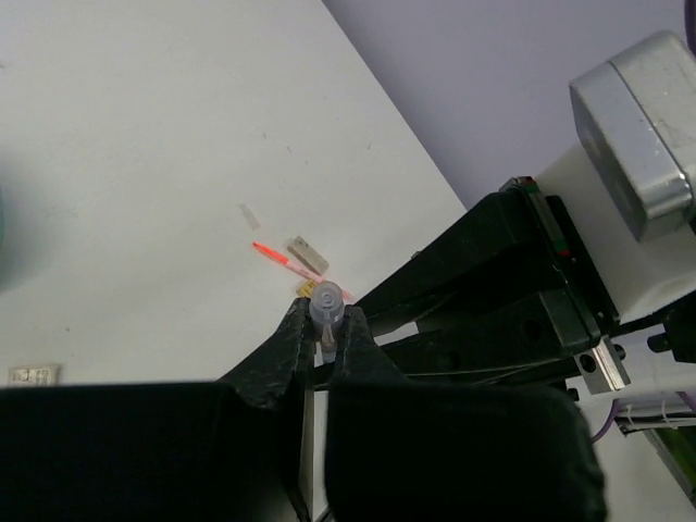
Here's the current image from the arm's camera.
Operator: Where along the depth axis is point <239, 372>, counting from the camera (cm)?
Robot: 8.5 cm
Operator: nearer the camera? point <272, 166> or point <45, 88>
Robot: point <45, 88>
Operator: How far does the camera sit from point <25, 227> (cm)?
Robot: 37.8 cm
Operator: 20 cm — is point <246, 253> closer than that to the camera? (yes/no)
Robot: no
Operator: Give me the range from the camera to point <351, 190>. Use cm.
Robot: 61.4 cm
Operator: Does the gap between the lens and point <257, 361> exceed 20 cm? (yes/no)
Robot: no
Operator: Point <25, 227> to point <246, 253>, how far (cm)?
Robot: 20.5 cm
